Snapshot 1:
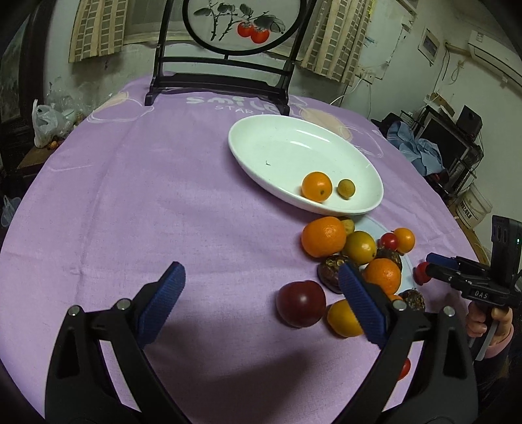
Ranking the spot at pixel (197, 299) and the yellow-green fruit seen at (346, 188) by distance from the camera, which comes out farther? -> yellow-green fruit seen at (346, 188)
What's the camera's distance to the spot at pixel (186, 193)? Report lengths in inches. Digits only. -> 8
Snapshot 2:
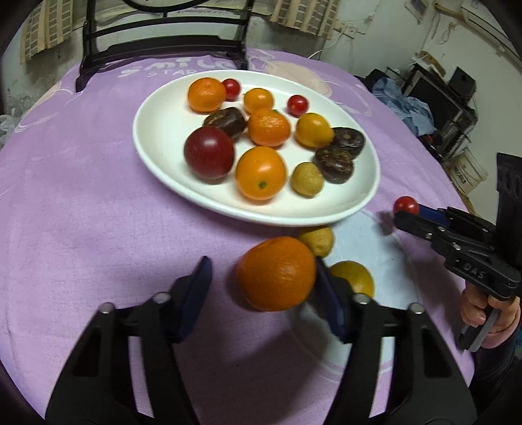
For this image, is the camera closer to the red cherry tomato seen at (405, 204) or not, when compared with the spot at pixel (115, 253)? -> no
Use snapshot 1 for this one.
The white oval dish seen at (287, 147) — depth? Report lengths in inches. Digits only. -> 13
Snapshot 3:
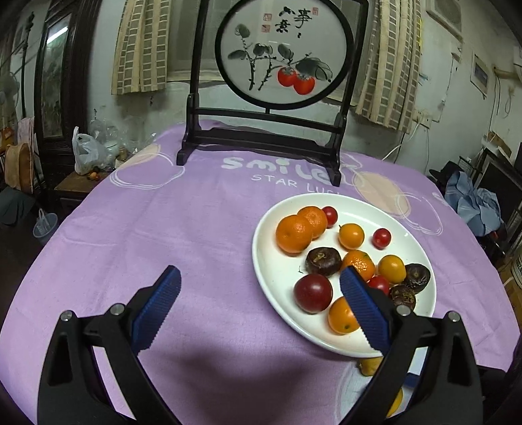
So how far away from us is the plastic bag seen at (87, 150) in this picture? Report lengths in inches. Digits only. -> 28
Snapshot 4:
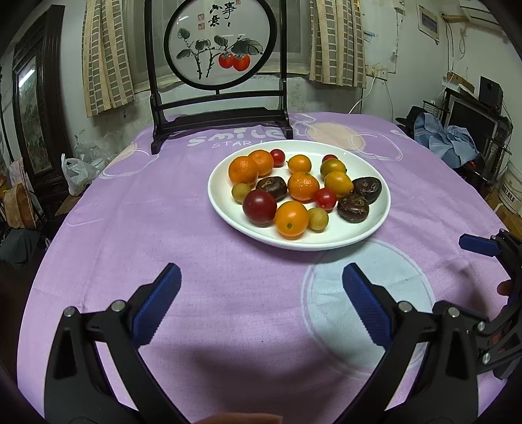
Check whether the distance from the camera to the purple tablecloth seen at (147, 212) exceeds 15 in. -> no
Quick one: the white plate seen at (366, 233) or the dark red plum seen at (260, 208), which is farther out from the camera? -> dark red plum
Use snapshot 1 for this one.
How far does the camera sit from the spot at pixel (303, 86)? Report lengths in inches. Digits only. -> 41
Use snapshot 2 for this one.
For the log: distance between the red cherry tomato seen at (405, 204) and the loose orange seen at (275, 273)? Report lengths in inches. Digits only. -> 6
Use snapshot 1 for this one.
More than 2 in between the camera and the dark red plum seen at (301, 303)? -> yes
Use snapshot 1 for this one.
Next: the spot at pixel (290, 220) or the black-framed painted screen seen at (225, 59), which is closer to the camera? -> spot at pixel (290, 220)
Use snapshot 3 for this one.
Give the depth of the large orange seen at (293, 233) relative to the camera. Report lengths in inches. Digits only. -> 9
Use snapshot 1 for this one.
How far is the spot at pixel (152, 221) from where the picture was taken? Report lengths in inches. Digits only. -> 7
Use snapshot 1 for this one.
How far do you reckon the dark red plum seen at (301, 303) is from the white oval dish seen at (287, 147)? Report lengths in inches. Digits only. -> 11
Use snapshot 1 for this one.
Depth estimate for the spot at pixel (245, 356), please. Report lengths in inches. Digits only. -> 5
